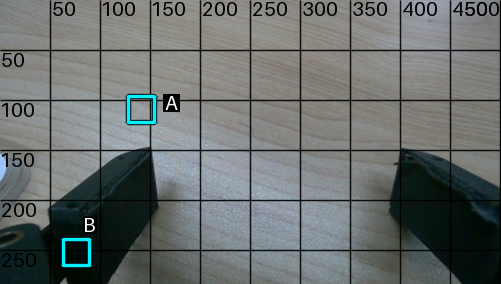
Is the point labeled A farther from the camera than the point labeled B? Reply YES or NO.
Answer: YES
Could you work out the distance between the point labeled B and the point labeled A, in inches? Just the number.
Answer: 2.9
